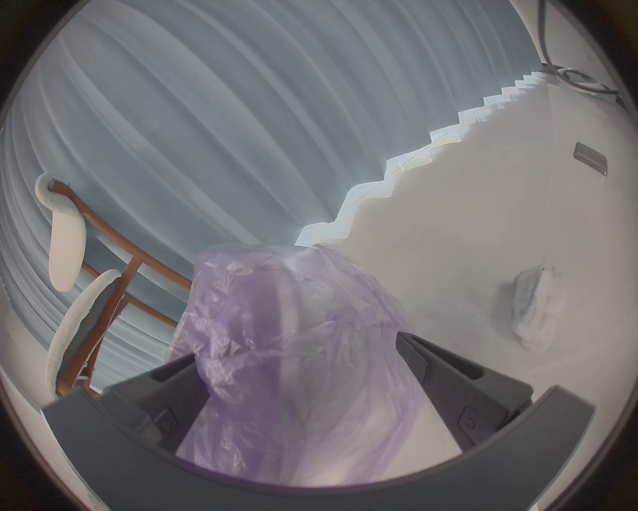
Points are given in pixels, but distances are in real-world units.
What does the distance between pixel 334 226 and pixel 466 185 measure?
377mm

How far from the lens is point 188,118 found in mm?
296

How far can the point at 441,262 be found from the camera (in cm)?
26.9

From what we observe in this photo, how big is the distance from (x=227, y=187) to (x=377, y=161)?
0.441 meters

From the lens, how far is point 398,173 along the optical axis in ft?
1.613

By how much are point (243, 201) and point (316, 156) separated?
0.245 m

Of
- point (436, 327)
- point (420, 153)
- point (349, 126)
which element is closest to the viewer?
point (436, 327)

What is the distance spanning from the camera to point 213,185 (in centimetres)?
39.3

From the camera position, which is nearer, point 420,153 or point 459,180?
point 459,180

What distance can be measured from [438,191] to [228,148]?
1.840 ft

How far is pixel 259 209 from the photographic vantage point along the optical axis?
0.482 meters

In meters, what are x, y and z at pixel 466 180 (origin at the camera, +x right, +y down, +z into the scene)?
(0.361, -0.184, 0.319)

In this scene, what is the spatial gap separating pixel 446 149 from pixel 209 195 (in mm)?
712

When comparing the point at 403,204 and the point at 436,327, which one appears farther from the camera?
the point at 403,204

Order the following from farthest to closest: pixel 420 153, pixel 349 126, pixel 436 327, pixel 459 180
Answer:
1. pixel 420 153
2. pixel 349 126
3. pixel 459 180
4. pixel 436 327

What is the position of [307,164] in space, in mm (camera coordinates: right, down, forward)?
(-31, -249, 435)

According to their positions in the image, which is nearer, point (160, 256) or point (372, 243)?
point (372, 243)

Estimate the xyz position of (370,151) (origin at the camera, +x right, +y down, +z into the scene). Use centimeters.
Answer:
(15.0, -30.4, 44.6)

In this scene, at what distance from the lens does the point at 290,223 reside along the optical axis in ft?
1.814

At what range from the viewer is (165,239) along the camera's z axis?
0.416 m

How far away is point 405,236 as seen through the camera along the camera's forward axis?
1.162 ft

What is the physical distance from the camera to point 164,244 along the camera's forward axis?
421mm

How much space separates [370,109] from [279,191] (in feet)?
1.200
